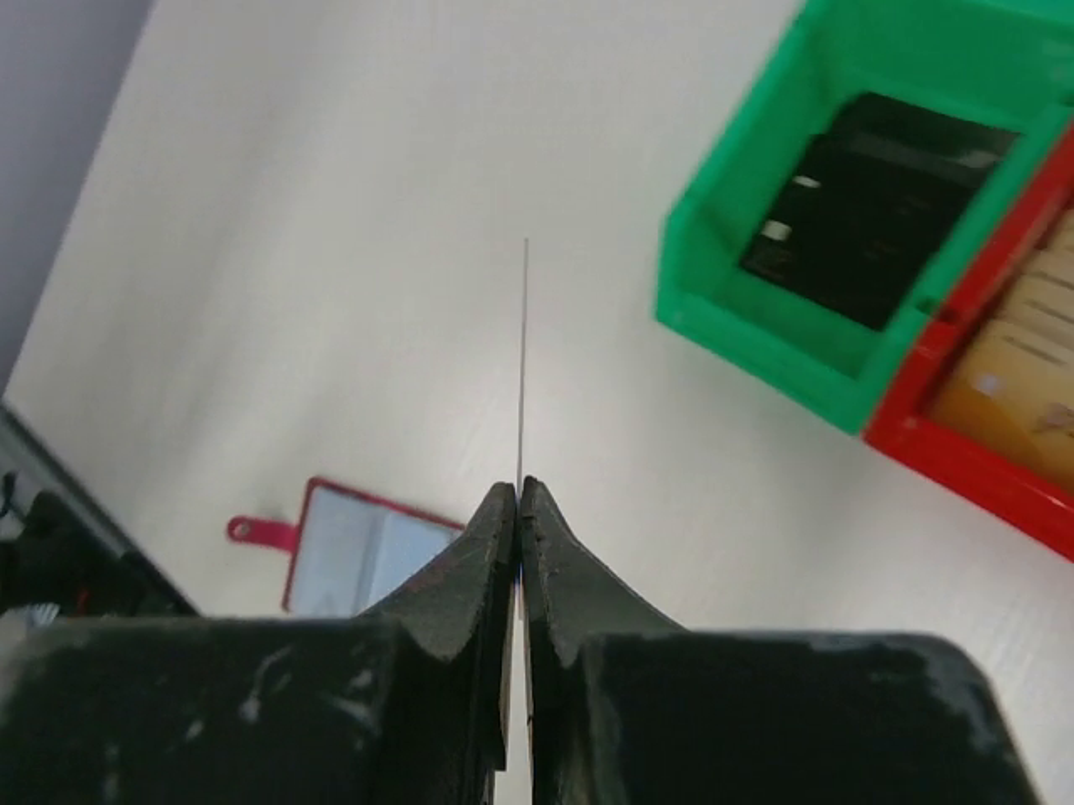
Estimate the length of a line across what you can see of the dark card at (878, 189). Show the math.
Actual span ≈ 10.8 cm
Endpoints: (803, 297), (933, 112)
Apparent span = sqrt((933 - 803)^2 + (297 - 112)^2) = 226 px
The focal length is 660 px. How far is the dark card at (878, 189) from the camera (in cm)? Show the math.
Depth = focal length * actual span / apparent span = 660 * 10.8 / 226 = 31.5 cm
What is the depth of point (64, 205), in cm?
76.3
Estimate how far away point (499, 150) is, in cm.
45.5
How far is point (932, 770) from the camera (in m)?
0.030
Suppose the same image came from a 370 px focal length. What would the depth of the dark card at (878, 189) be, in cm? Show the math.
Depth = focal length * actual span / apparent span = 370 * 10.8 / 226 = 17.7 cm
